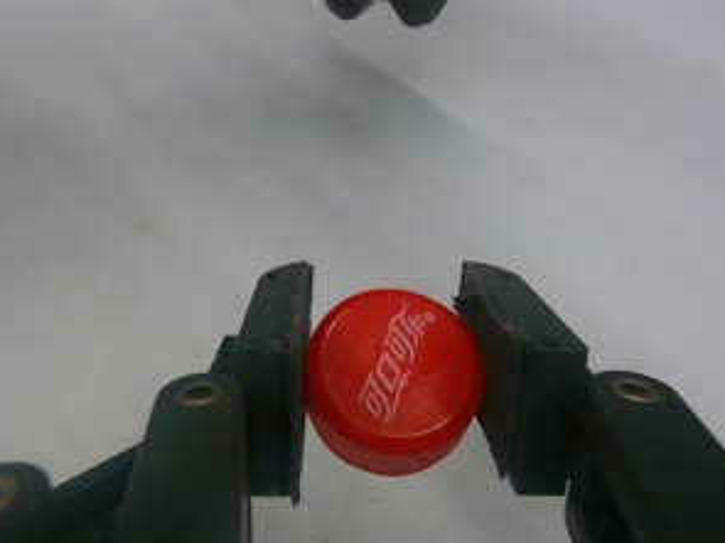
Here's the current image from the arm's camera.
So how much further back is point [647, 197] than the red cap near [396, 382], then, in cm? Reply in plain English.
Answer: The additional distance from the camera to point [647, 197], beyond the red cap near [396, 382], is 12.1 centimeters.
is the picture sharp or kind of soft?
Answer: kind of soft and grainy
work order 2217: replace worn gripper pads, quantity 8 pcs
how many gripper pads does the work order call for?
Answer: it calls for 8 pcs.
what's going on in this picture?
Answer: a dark two-jaw gripper is closed around something with a round red cap with white writing, over a plain pale surface.
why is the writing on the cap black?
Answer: it's not, the writing is white
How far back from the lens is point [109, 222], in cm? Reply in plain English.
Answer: In this image, the depth of point [109, 222] is roughly 20.6 centimeters.
